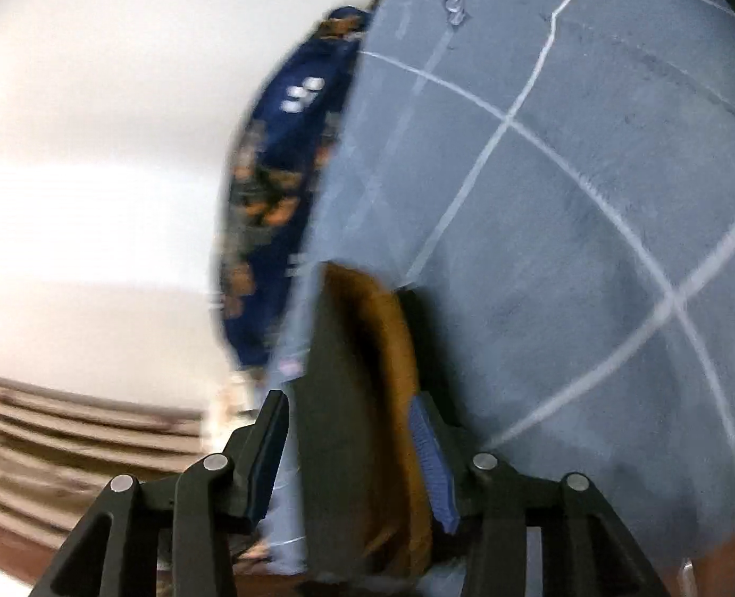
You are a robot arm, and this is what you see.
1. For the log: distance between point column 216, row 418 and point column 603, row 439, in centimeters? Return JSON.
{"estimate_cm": 116.8}
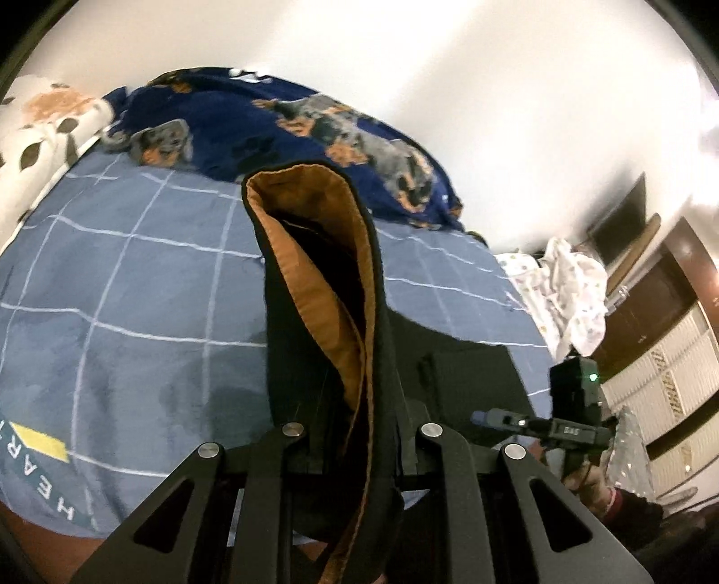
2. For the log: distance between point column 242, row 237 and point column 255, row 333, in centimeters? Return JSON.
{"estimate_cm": 14.5}
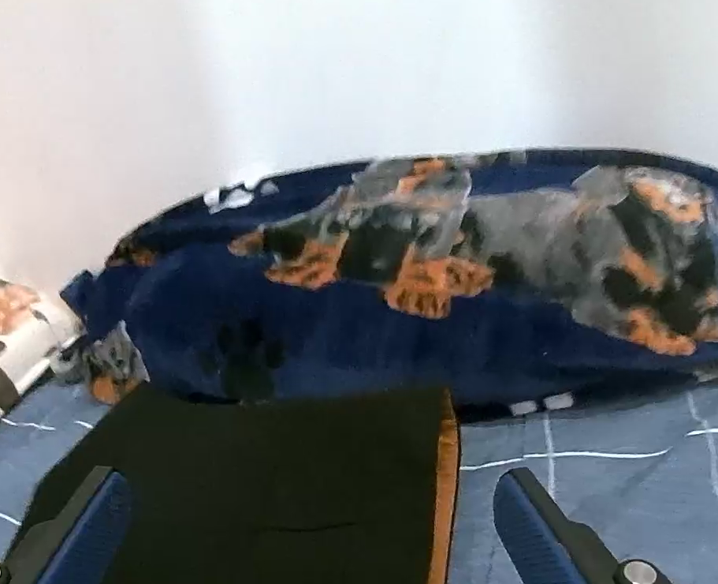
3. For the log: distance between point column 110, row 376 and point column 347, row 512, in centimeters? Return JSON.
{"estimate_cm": 31.8}
